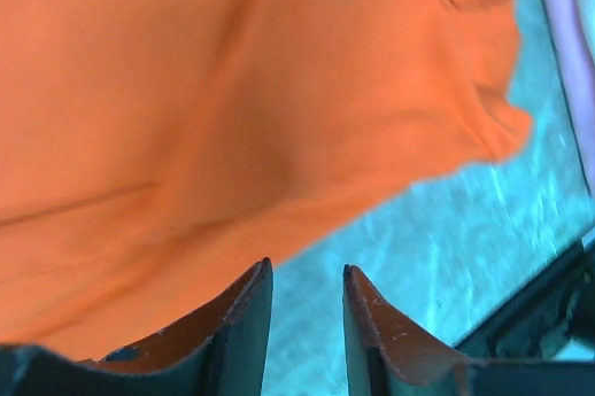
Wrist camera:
### To reach where the orange cloth at (184,108) sits, must the magenta cloth at (577,68) move closer to the camera or farther from the camera?
closer

### As the image shows it, is the magenta cloth at (577,68) left or right of the orange cloth at (184,108)?
right

